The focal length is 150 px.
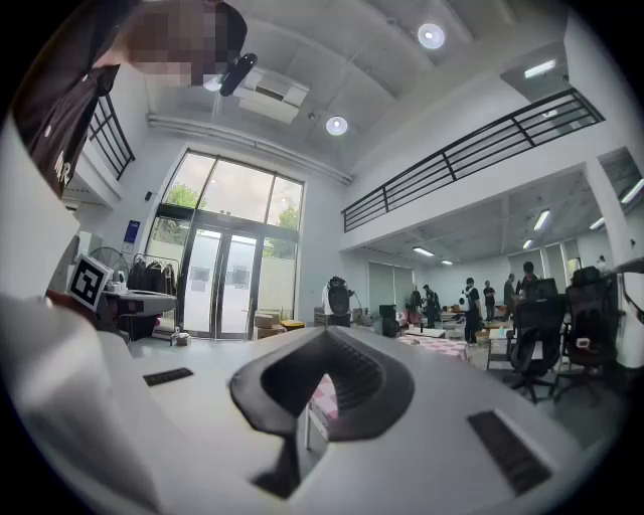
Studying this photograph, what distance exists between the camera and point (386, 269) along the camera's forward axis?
550.3 centimetres

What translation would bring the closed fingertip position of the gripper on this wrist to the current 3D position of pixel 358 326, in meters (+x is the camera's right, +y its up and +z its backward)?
(0.772, -1.719, -3.345)

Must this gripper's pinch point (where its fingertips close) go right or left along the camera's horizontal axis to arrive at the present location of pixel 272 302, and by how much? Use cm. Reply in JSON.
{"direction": "left", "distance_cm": 128.5}

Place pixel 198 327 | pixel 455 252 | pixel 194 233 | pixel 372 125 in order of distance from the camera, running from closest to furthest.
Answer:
1. pixel 198 327
2. pixel 194 233
3. pixel 372 125
4. pixel 455 252

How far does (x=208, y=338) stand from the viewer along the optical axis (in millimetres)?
2420

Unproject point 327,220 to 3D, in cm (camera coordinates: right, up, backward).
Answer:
(0.6, 97.2, -437.1)

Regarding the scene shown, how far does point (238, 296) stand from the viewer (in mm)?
3007

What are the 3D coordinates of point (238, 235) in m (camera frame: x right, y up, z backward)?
(-2.078, 0.425, -3.259)

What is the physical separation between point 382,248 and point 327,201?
238.3 cm

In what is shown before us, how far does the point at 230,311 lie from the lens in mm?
2848

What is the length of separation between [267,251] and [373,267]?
3.49m

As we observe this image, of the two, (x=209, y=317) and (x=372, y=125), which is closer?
(x=209, y=317)

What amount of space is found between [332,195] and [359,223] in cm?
141.1

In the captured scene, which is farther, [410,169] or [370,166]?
[370,166]

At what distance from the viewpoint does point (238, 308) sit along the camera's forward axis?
116.22 inches

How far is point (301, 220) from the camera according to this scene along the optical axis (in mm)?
4026

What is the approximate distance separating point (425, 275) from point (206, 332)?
335.28 inches

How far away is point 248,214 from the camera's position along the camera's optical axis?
3458 millimetres

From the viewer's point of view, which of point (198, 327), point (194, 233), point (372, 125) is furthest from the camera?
point (372, 125)

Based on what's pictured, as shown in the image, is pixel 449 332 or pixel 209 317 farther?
pixel 449 332

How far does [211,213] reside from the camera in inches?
115.63

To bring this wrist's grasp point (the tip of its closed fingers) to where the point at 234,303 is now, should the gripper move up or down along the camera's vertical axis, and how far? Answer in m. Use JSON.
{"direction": "down", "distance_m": 1.030}

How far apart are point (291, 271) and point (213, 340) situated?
235.6 centimetres

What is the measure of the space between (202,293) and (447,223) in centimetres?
545.1

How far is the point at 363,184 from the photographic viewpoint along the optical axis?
4160mm

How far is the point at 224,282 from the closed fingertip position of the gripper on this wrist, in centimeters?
361.3

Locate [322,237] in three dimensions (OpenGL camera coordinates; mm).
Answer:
(-133, 444, -4157)
